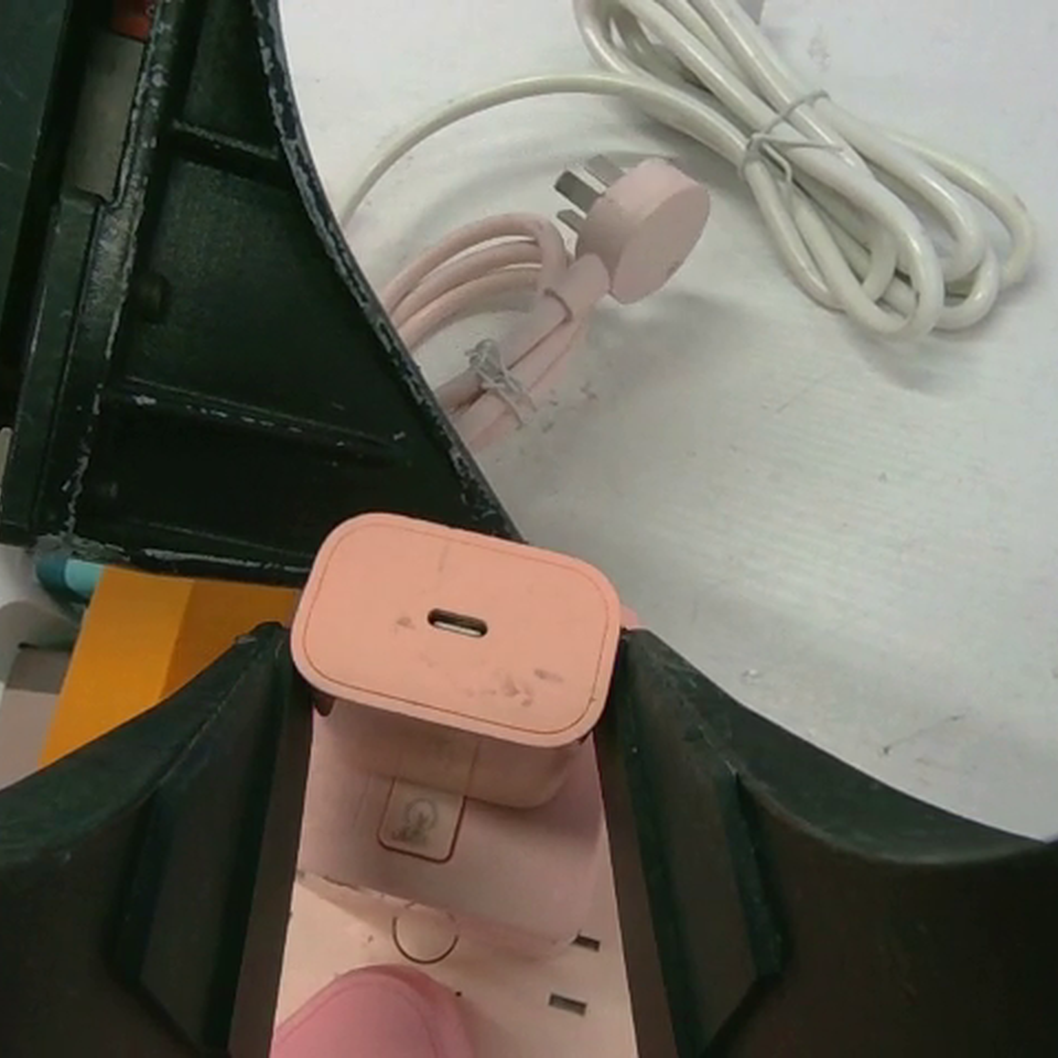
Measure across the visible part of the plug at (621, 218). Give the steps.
True size ≈ 2.8 cm
Edge pixels: (594, 257), (662, 162)
Size in the image = √((662 - 594)² + (257 - 162)²) = 117 px
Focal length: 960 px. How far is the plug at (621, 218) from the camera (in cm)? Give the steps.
Distance from the camera = focal length · true size / size in the image = 960 · 2.8 / 117 = 23.0 cm
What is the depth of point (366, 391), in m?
0.150
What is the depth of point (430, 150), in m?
0.358
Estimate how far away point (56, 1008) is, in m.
0.059
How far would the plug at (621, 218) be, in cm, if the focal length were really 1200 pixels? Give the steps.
Distance from the camera = focal length · true size / size in the image = 1200 · 2.8 / 117 = 28.7 cm
